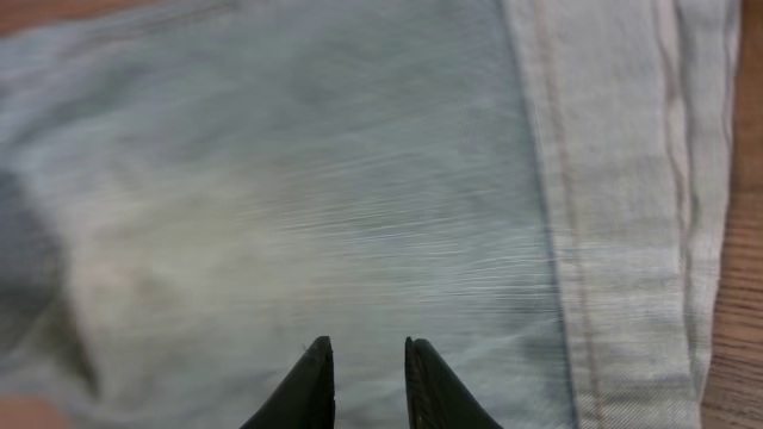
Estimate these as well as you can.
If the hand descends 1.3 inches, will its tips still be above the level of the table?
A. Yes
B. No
A

